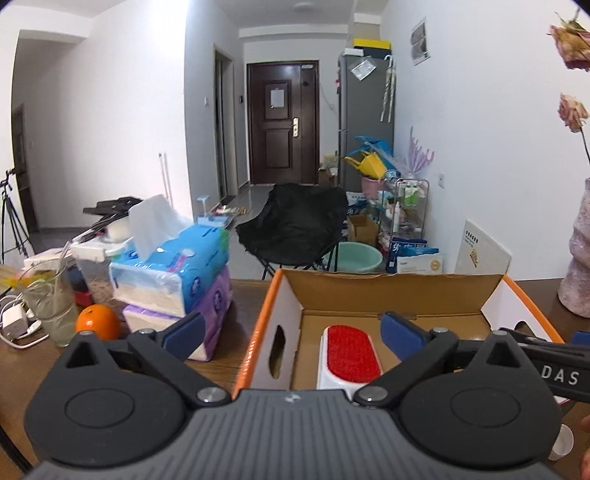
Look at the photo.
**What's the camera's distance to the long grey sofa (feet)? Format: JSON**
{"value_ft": null}

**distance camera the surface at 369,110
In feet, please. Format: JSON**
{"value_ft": 8.1}

